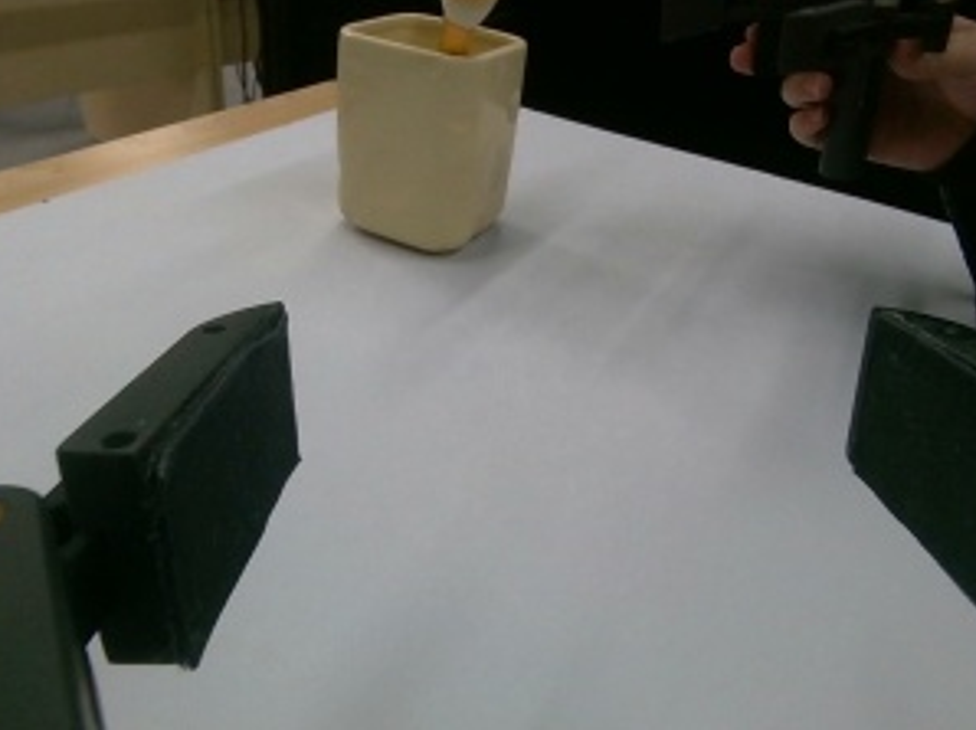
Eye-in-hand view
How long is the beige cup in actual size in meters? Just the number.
0.133

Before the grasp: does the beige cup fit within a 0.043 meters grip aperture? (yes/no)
no

